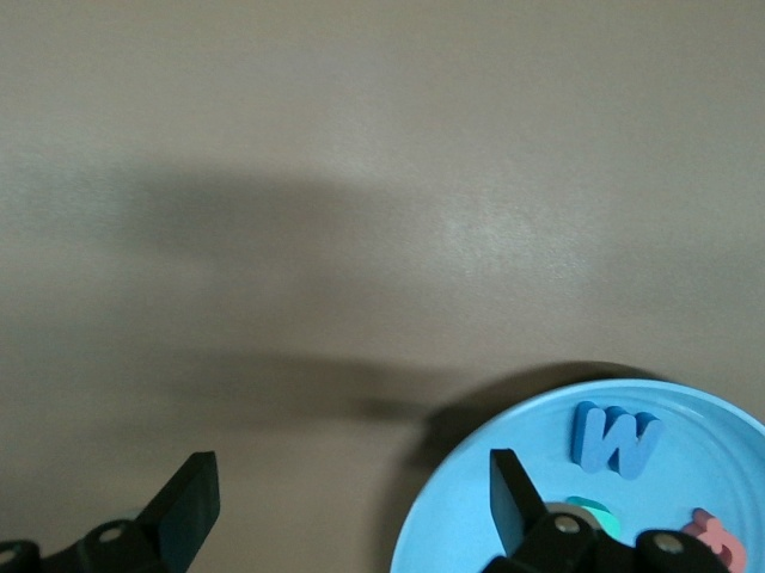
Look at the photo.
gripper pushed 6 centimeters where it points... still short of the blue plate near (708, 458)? nope
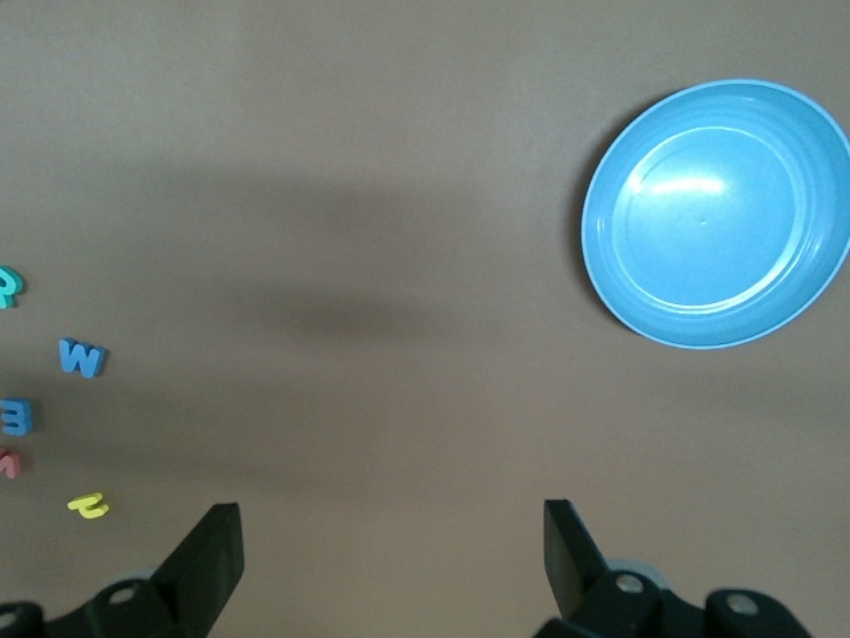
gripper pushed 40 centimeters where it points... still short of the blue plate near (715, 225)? nope
